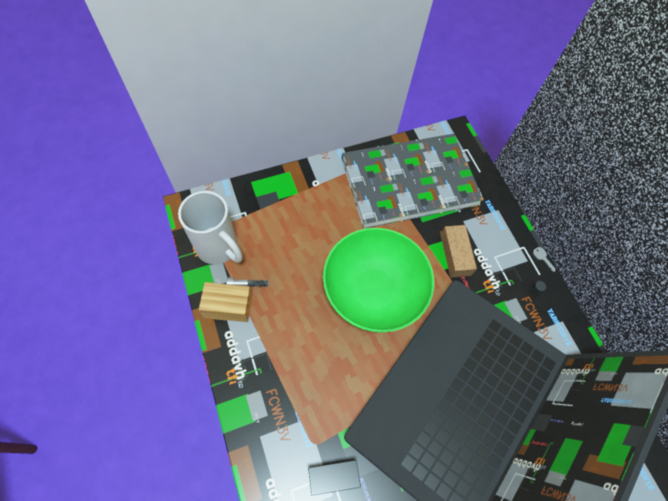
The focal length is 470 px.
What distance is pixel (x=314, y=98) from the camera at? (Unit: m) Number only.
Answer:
1.067
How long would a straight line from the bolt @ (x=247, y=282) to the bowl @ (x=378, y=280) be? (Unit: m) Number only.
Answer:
0.212
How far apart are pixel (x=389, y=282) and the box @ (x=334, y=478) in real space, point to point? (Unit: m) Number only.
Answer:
0.302
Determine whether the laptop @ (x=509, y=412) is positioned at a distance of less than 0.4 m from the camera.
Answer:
no
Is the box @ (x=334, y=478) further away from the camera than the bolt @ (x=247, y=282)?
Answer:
no
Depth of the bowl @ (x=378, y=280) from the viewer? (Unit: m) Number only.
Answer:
0.764
